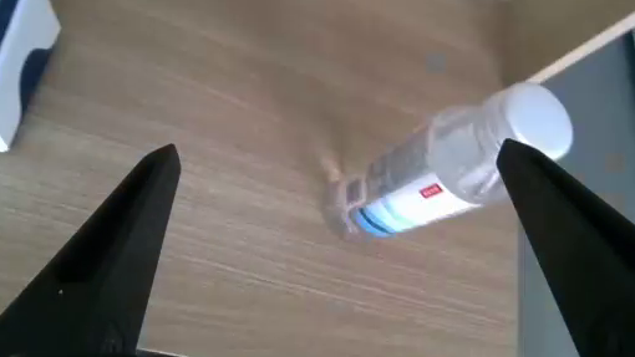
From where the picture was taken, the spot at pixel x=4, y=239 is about 239 millimeters away.
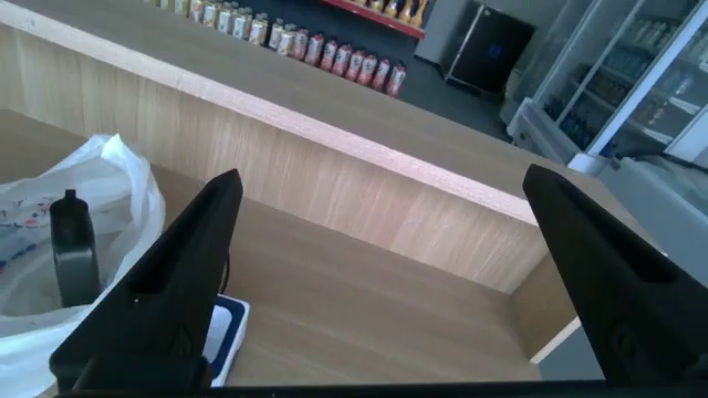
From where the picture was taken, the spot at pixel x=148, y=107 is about 556 millimeters away.
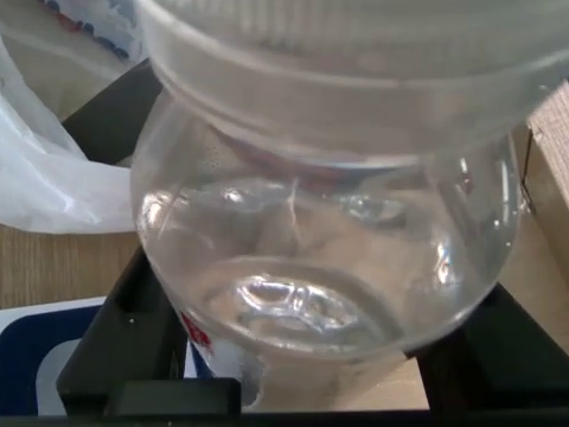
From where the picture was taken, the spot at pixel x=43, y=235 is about 188 millimeters away.
